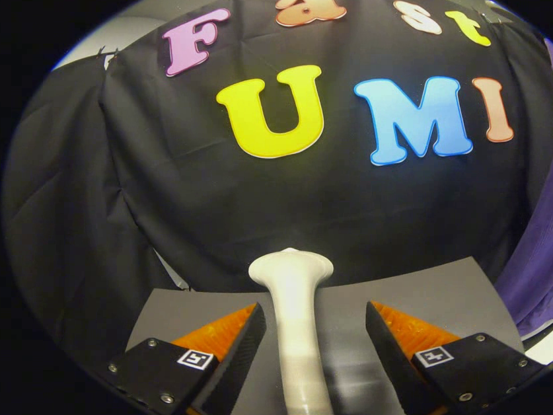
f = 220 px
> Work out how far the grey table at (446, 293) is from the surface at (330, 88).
approx. 64 centimeters
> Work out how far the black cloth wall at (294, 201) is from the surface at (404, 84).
approx. 56 centimeters
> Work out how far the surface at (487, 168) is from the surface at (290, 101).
approx. 75 centimeters
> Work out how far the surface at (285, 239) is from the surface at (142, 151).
approx. 61 centimeters
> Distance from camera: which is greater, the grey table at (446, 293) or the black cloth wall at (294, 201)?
the black cloth wall
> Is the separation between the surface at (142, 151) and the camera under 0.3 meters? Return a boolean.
false
